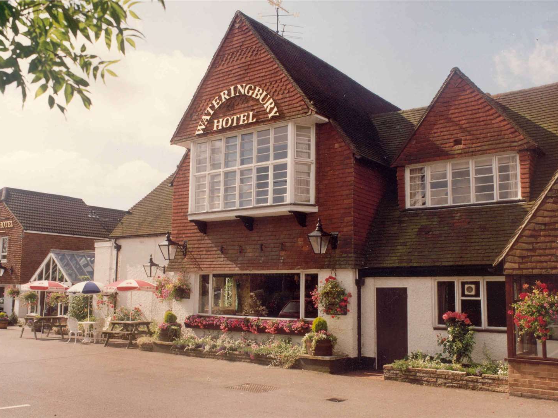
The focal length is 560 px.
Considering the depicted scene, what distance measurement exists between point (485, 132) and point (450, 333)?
222 inches

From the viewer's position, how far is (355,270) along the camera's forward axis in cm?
1509

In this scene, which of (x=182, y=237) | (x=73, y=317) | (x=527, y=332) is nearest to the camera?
(x=527, y=332)

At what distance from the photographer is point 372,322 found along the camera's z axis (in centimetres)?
1489

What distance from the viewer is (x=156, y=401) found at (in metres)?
10.2

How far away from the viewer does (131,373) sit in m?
13.6

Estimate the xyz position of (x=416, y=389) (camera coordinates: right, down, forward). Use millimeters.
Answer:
(2862, 3756, 11611)

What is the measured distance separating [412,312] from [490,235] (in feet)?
8.91

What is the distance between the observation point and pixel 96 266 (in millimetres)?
24977

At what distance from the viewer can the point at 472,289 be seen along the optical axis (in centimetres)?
1351

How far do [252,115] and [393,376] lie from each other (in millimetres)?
8733

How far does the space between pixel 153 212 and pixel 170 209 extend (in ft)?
3.46

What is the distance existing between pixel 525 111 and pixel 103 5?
14.8 metres

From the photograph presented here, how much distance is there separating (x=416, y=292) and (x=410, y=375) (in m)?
2.42

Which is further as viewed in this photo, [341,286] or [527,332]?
[341,286]

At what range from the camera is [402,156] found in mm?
16170

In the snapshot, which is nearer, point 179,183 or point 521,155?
point 521,155

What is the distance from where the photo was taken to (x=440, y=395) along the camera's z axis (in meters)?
10.9

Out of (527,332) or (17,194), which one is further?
(17,194)

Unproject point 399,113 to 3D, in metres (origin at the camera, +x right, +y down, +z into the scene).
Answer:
(4.32, -3.42, 19.99)

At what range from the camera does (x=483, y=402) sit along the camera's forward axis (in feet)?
33.5

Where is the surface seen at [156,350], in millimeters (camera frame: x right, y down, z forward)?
(-3958, 4597, 18129)

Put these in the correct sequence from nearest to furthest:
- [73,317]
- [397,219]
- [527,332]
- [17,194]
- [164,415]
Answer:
[164,415] < [527,332] < [397,219] < [73,317] < [17,194]
